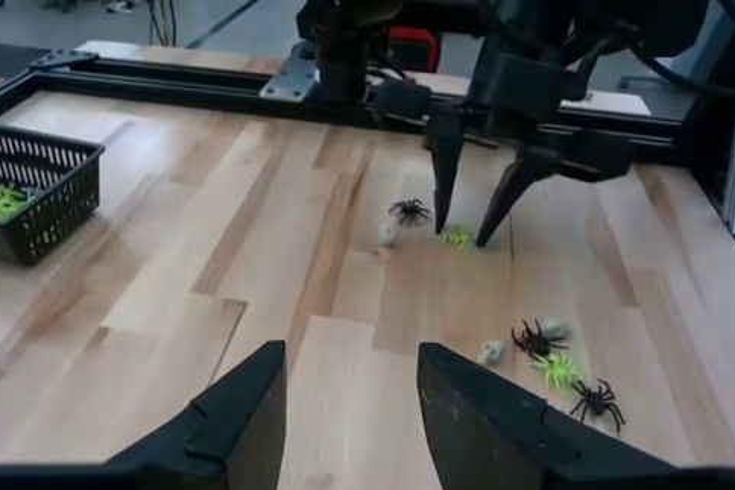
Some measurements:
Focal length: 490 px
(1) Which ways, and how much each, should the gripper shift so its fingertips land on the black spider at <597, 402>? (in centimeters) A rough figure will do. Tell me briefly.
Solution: 15 cm to the right, 11 cm down and 14 cm forward to get there.
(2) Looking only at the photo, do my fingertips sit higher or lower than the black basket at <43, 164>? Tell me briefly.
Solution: The fingertips are lower in the photo.
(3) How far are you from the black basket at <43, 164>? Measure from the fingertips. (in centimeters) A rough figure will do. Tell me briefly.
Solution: Looks like 40 cm.
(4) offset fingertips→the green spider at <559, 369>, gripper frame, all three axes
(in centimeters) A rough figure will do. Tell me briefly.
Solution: It needs 14 cm to the right, 10 cm down and 16 cm forward.
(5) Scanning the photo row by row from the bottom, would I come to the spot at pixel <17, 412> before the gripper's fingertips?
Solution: Yes.
